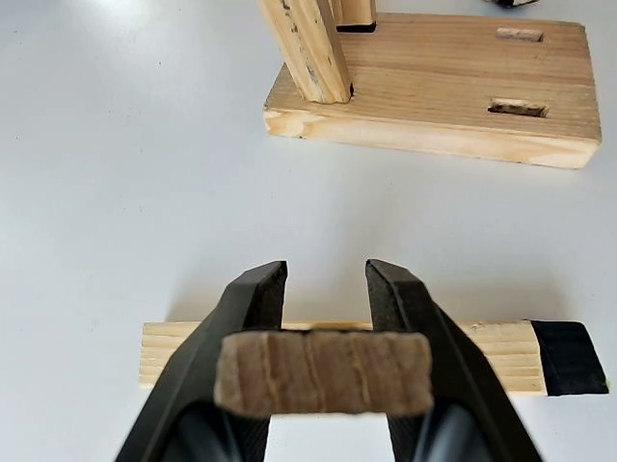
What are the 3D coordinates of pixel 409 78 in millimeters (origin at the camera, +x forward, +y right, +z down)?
(220, 70, -128)

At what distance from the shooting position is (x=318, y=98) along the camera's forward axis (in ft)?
0.706

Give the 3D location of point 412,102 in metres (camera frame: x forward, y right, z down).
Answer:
(0.210, 0.069, -0.106)

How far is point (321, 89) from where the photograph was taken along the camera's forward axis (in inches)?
8.09

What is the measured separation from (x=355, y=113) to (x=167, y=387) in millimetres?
207

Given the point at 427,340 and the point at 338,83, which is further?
the point at 338,83

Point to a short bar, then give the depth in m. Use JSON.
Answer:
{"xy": [322, 371], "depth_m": 0.053}

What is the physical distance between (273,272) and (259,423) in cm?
3.8

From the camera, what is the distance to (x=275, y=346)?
0.054m

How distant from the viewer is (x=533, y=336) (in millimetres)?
147

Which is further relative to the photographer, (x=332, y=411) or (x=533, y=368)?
(x=533, y=368)

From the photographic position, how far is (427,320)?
6.5cm

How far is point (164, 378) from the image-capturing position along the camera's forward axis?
0.201 feet

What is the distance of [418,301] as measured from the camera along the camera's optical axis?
6.9 centimetres

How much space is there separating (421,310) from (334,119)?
0.186 meters

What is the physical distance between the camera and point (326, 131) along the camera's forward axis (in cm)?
22.6

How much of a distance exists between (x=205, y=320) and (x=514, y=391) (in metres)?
0.150

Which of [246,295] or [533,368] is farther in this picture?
[533,368]
